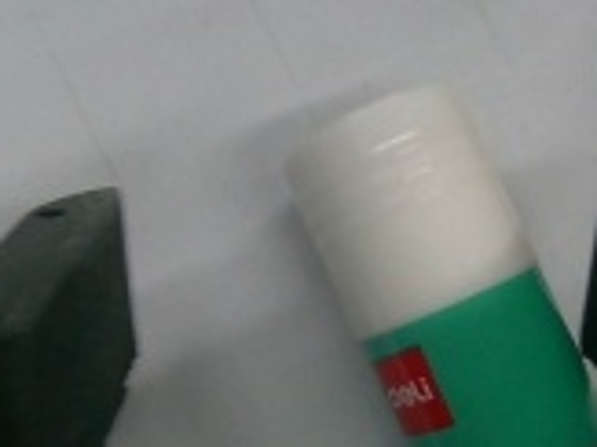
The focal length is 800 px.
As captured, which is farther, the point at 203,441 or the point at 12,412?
the point at 203,441

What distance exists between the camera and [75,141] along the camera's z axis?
0.118m

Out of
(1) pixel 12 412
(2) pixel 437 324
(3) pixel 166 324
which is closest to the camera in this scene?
(1) pixel 12 412

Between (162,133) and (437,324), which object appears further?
(162,133)

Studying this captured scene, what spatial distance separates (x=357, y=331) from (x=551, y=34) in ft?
0.191

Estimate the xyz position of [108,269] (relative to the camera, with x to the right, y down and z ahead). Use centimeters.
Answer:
(-2.1, 0.5, 9.0)

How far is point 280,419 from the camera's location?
4.44 inches

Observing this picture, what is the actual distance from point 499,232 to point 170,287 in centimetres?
4.8

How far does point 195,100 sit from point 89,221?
0.036 metres

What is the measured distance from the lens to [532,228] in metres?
0.119

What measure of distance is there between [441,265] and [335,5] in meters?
0.050

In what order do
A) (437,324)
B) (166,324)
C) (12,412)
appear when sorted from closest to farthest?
1. (12,412)
2. (437,324)
3. (166,324)

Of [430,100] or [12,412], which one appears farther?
[430,100]

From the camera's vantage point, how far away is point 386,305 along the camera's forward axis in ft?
0.314

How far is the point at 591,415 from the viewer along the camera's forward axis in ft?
0.304

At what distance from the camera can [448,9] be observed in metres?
0.125

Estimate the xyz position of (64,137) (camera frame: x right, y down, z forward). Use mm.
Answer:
(-34, -12, 118)

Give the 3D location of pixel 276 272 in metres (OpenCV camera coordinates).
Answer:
(-0.003, 0.007, 0.116)

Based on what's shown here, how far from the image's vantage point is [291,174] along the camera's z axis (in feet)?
0.342

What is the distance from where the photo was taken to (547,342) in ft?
0.305

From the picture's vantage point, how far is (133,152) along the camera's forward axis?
0.118 m

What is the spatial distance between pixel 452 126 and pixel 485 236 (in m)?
0.014

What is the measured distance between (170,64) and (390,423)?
0.203ft
